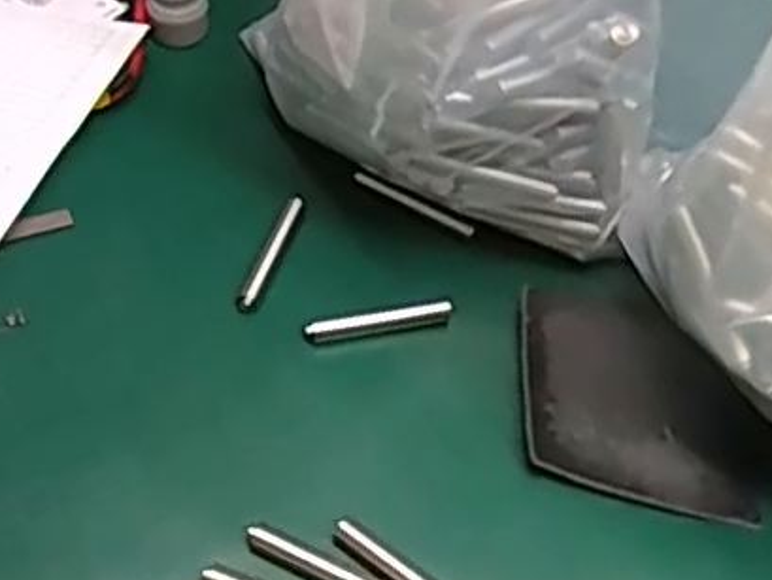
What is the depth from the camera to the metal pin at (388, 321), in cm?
38.5
